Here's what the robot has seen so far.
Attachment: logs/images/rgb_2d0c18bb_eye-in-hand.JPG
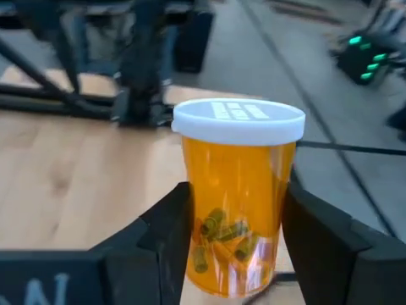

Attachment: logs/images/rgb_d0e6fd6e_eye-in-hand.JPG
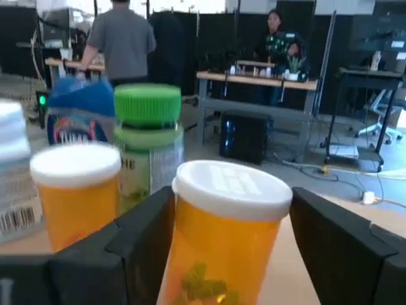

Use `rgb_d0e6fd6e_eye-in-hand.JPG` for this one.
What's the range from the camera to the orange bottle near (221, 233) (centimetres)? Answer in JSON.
{"result_cm": 9.0}
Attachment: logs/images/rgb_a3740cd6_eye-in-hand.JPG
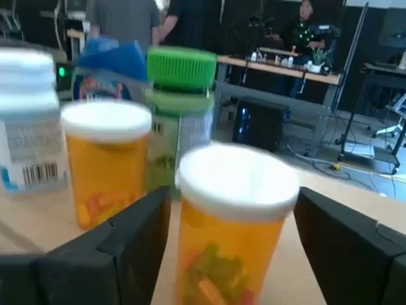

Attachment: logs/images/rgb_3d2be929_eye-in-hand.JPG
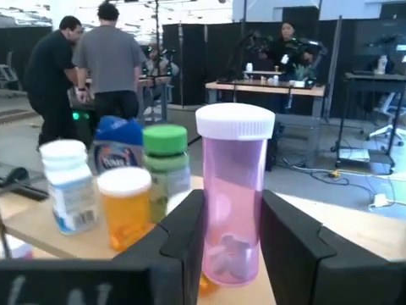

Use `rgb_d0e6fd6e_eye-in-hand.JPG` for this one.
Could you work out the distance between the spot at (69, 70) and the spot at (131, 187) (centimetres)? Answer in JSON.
{"result_cm": 382.8}
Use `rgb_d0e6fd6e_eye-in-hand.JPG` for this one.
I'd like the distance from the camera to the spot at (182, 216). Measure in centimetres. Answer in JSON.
{"result_cm": 9.7}
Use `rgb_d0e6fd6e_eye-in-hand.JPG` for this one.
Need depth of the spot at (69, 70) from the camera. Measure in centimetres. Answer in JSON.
{"result_cm": 347.3}
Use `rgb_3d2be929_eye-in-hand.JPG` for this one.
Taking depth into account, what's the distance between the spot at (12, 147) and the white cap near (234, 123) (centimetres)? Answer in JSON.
{"result_cm": 419.3}
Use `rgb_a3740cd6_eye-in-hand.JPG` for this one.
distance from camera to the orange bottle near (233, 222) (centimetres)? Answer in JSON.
{"result_cm": 8.6}
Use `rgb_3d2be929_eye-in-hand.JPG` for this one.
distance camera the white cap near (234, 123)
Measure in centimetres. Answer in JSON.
{"result_cm": 8.8}
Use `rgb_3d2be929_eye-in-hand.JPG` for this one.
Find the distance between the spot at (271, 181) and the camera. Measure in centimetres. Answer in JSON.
{"result_cm": 254.4}
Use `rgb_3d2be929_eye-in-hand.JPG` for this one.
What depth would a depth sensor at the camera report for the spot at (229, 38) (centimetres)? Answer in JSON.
{"result_cm": 438.0}
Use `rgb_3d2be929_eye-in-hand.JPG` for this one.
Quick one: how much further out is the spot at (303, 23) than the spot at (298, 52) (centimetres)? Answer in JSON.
{"result_cm": 113.3}
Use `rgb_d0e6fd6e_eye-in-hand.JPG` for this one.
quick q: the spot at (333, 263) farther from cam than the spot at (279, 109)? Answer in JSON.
{"result": false}
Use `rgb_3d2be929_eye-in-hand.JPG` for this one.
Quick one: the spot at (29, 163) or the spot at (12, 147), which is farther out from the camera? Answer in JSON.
{"result": "spot at (12, 147)"}
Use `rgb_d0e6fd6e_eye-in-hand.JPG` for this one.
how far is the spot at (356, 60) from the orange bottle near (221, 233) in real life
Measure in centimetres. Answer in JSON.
{"result_cm": 322.0}
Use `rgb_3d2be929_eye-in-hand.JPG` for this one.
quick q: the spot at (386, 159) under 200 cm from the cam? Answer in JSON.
{"result": false}
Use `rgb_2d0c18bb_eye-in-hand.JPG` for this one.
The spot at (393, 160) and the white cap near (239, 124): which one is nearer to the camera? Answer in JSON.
{"result": "white cap near (239, 124)"}
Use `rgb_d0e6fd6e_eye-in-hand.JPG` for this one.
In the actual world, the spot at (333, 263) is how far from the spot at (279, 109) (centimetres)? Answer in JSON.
{"result_cm": 281.8}
